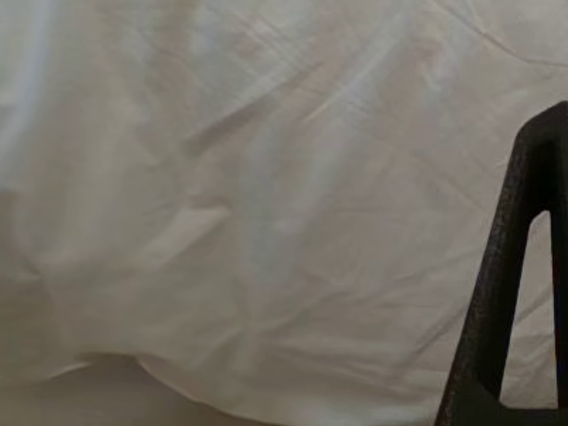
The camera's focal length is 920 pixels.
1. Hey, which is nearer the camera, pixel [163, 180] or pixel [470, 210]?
pixel [470, 210]
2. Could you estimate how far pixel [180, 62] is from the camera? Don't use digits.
forty-nine centimetres
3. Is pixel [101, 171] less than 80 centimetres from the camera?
yes
